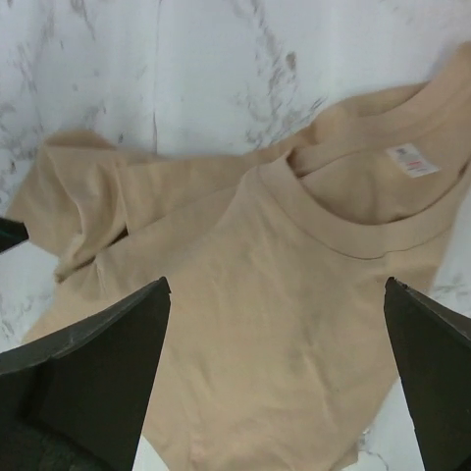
What's the lateral misalignment of the white tag relative to the jaws?
1: left by 9 centimetres
2: right by 9 centimetres
-> 2: right by 9 centimetres
Robot, how far forward along the gripper's pointing direction is the white tag from your fingertips?
1: 13 centimetres
2: 3 centimetres
3: 7 centimetres
-> 1: 13 centimetres
Depth reading at the beige t-shirt located at column 277, row 367?
1: 28 centimetres
2: 19 centimetres
-> 1: 28 centimetres
